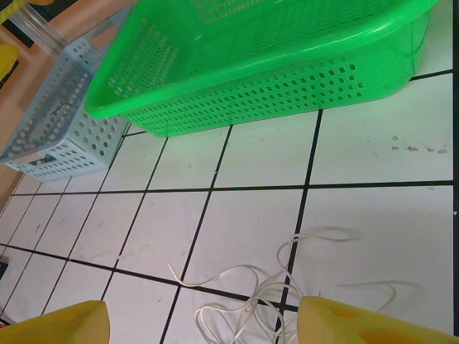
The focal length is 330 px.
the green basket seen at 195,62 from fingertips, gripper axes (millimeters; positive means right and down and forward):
-2, -35, 447
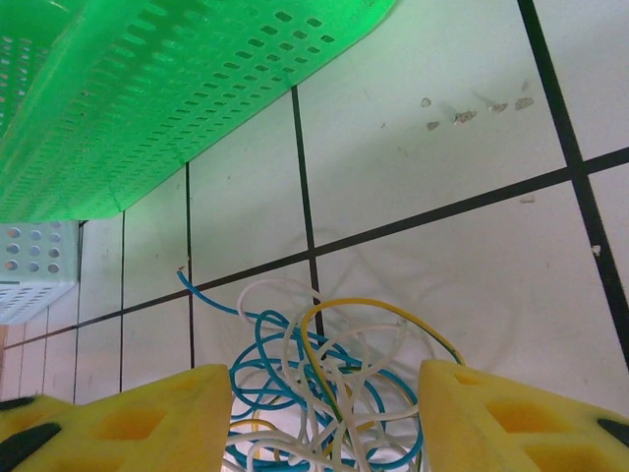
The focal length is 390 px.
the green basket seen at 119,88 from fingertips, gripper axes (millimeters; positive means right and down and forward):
-72, -59, 78
